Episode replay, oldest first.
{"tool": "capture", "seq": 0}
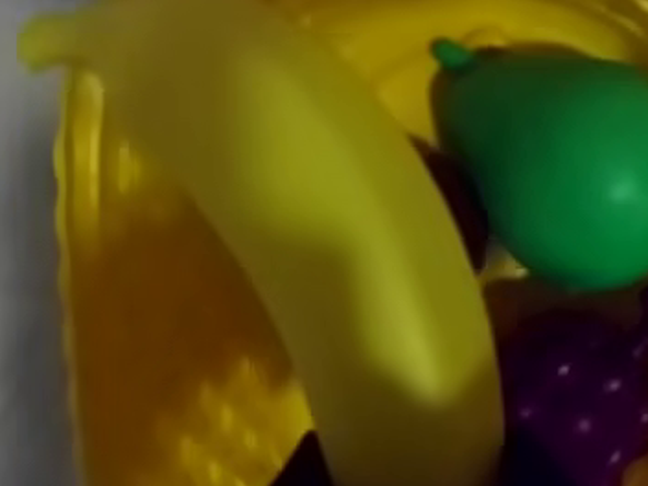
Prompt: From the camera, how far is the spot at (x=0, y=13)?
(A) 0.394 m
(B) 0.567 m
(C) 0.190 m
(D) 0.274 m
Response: (D) 0.274 m

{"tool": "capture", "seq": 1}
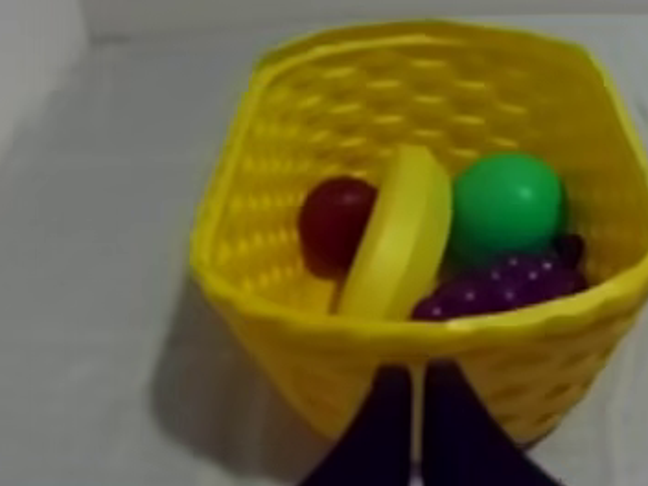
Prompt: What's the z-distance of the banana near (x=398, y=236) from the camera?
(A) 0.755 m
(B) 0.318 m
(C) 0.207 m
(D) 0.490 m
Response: (B) 0.318 m

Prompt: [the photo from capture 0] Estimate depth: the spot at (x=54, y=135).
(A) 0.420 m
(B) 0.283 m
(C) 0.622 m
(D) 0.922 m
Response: (B) 0.283 m

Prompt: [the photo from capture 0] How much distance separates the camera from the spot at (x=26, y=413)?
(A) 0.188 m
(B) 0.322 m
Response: (B) 0.322 m

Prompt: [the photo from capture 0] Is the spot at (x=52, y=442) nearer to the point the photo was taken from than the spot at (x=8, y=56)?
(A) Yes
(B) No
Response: (B) No

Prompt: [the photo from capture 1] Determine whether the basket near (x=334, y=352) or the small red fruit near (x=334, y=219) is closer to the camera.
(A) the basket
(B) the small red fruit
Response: (A) the basket

